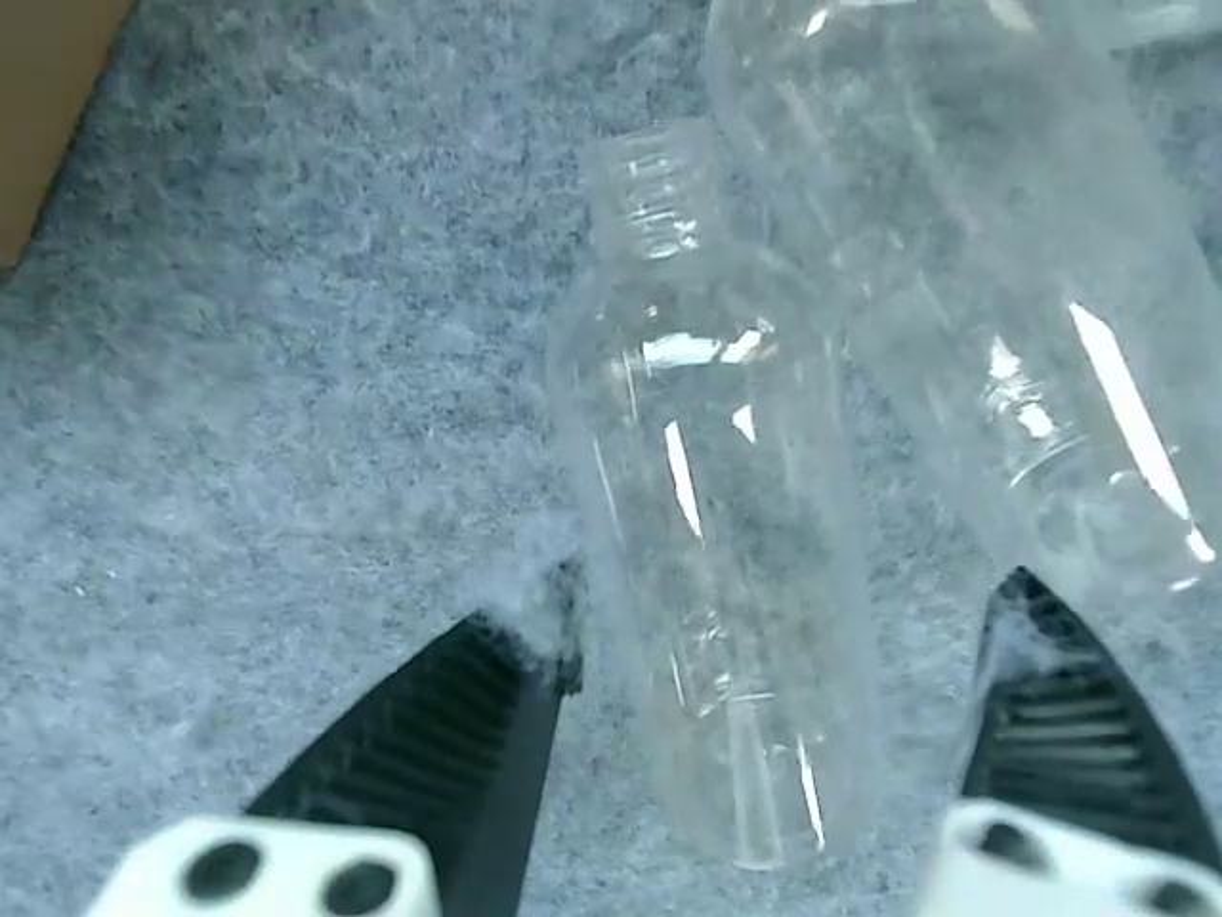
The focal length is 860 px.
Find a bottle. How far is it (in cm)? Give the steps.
Location: (690, 362)
Edges: (585, 523), (846, 471)
Apparent size = √((846 − 585)² + (523 − 471)²) = 266 px
True size ≈ 4.7 cm
Distance from the camera = focal length × true size ÷ apparent size = 860 × 4.7 ÷ 266 = 15.2 cm
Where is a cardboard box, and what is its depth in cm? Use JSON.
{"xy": [52, 39], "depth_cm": 11.3}
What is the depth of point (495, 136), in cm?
13.0
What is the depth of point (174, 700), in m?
0.180
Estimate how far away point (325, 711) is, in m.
0.178
